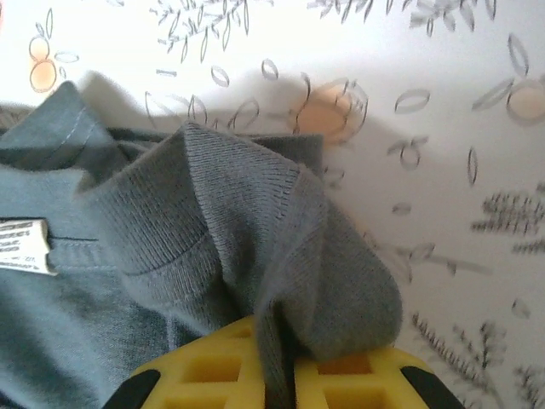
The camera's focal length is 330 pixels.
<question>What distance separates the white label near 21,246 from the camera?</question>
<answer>10.4 centimeters.</answer>
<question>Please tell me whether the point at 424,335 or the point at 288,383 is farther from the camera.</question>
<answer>The point at 424,335.</answer>
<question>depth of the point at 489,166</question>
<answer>7.9 centimeters.</answer>
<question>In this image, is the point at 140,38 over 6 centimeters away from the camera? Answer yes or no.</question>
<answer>Yes.</answer>
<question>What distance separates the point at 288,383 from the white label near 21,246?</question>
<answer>9.4 centimeters.</answer>
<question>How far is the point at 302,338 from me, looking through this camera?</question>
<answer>6.7 centimeters.</answer>
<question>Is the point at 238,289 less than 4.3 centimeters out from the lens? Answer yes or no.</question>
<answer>No.</answer>
